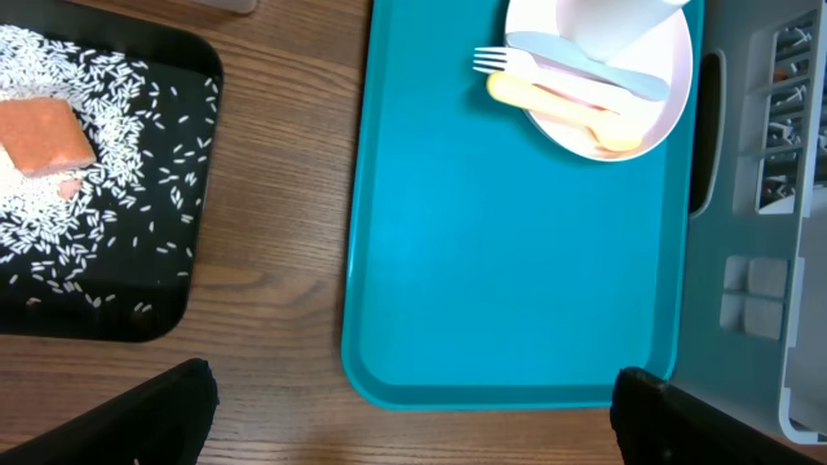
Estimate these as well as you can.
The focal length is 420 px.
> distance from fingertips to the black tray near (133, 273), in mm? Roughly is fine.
256 mm.
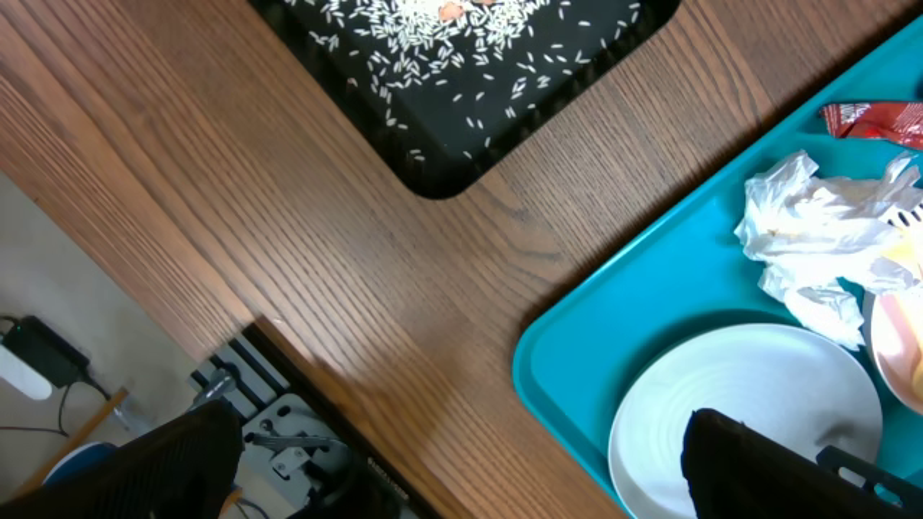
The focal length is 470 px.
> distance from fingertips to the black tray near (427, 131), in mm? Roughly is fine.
235 mm.
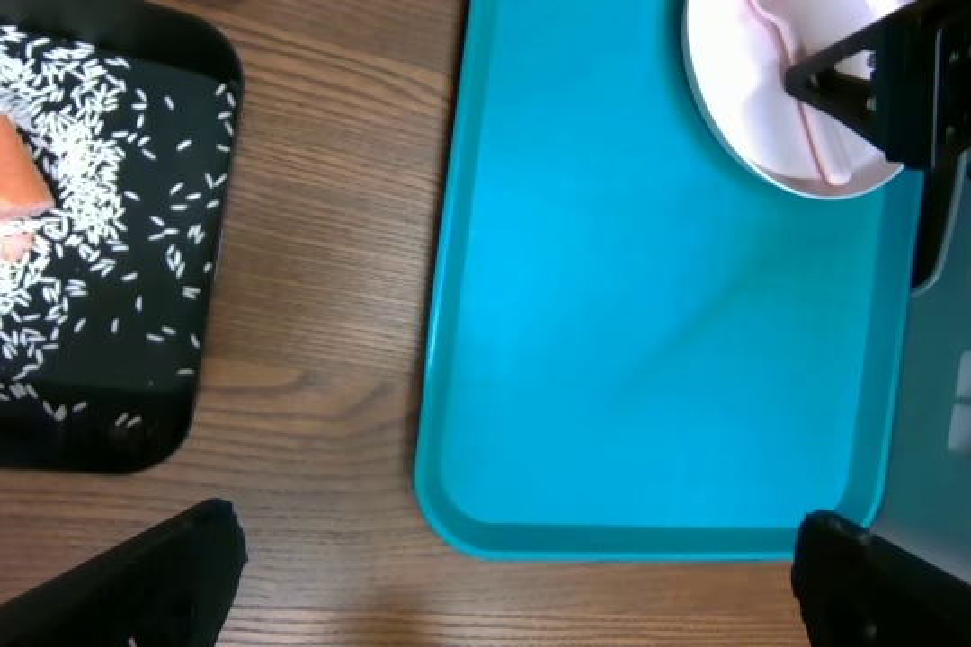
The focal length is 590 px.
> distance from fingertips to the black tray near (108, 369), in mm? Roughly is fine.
248 mm.
